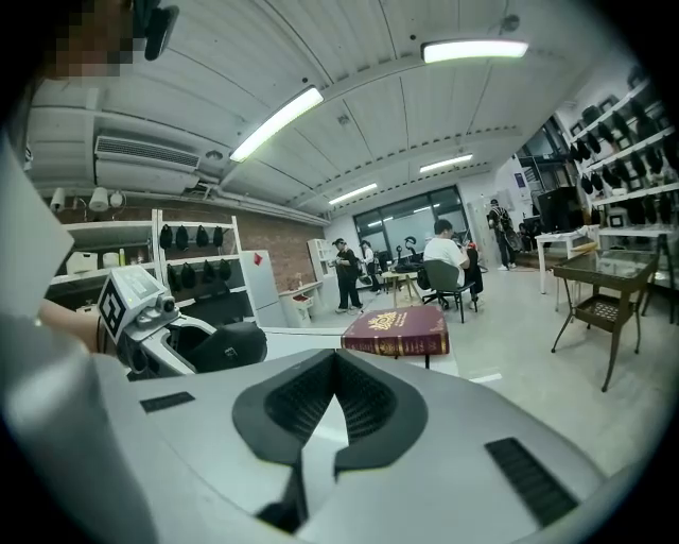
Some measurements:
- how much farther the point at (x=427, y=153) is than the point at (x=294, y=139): 0.61 m
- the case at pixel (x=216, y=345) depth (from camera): 0.12 m
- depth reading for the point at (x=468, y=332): 1.40 m
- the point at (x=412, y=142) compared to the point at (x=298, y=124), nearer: the point at (x=298, y=124)
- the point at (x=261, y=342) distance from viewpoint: 0.16 m
